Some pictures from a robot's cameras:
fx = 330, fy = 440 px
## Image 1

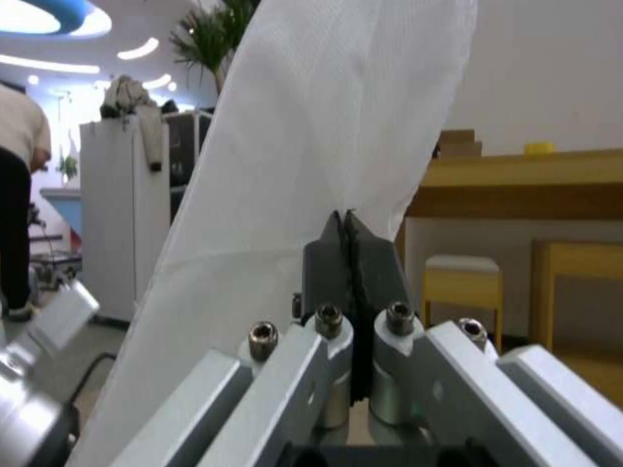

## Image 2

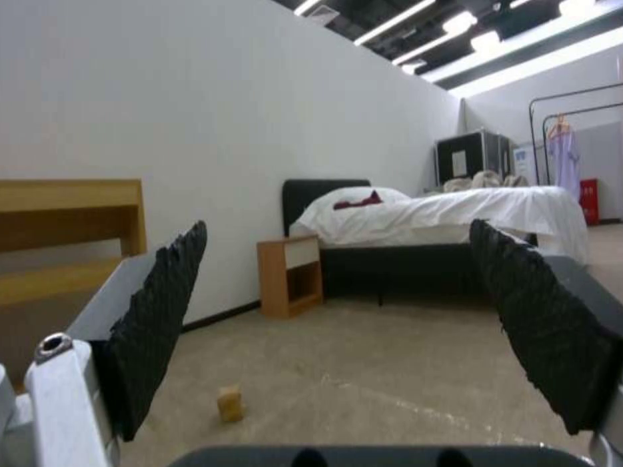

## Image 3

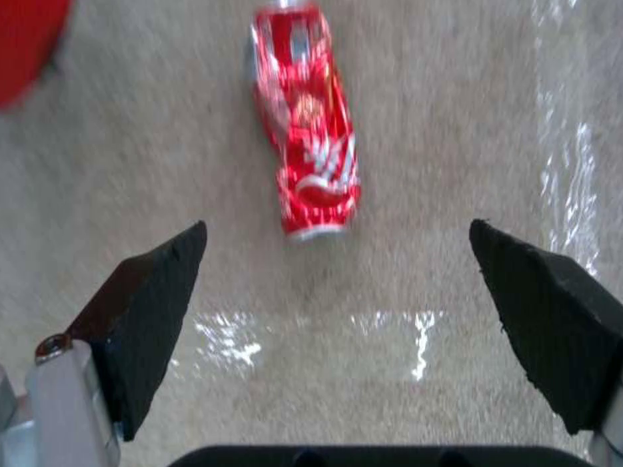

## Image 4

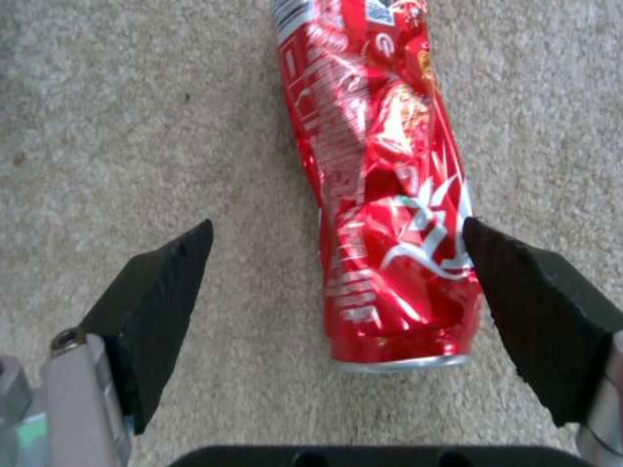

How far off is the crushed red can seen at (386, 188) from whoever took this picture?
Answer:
About 0.12 meters.
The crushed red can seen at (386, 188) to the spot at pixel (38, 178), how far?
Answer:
About 0.16 meters.
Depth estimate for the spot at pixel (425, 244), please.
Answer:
About 0.12 meters.
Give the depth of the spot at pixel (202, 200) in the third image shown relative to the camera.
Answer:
About 0.28 meters.
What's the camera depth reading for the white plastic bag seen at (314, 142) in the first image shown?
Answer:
About 0.14 meters.
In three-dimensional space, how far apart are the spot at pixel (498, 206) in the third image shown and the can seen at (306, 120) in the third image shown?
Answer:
About 0.16 meters.
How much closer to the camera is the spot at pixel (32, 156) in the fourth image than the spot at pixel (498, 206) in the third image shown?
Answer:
0.10 meters.
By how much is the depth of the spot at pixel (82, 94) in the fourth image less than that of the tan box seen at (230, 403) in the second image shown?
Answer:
1.01 meters.
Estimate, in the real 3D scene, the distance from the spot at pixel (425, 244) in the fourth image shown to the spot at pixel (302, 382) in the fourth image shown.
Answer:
About 0.07 meters.
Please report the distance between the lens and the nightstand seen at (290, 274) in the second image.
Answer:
About 2.49 meters.
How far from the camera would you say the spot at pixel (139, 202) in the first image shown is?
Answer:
About 1.96 meters.
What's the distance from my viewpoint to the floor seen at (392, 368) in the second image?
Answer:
About 1.40 meters.
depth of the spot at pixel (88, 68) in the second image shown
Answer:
About 2.00 meters.
